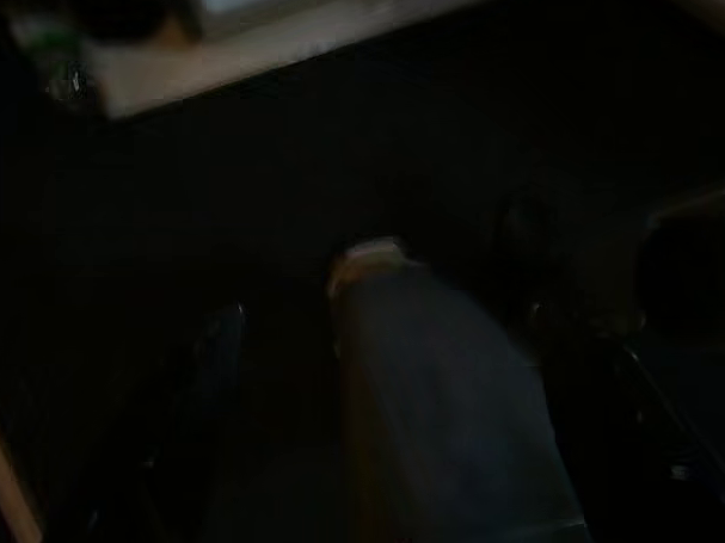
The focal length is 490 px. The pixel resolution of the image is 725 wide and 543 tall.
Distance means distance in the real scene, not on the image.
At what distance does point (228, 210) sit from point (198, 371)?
55.3 cm

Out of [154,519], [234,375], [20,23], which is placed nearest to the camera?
[154,519]

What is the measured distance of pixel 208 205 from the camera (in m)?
0.605

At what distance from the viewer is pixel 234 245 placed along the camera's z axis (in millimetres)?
613

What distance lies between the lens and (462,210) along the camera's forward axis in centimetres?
65.5

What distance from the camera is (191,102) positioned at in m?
0.589

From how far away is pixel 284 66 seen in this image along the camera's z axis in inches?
23.85

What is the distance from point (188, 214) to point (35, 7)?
10.09 inches

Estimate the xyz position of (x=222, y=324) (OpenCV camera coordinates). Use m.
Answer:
(-0.028, 0.010, 0.097)

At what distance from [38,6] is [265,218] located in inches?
12.54

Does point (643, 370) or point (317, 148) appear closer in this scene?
point (643, 370)

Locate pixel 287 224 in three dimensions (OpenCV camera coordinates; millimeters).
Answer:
(-97, -60, 622)

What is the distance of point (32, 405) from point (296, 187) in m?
0.416

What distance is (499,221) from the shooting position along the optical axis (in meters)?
0.654

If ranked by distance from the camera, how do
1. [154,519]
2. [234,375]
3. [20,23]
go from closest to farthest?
[154,519] → [234,375] → [20,23]

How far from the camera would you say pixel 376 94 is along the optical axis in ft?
2.075

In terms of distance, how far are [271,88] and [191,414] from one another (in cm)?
59.2

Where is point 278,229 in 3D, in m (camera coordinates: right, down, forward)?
(-0.107, -0.054, 0.621)

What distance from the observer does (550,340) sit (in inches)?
3.95

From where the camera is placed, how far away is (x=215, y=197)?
60.6cm

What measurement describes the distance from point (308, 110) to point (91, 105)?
25.4 centimetres

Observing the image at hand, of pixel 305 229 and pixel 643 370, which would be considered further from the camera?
pixel 305 229

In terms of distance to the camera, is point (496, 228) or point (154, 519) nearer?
point (154, 519)
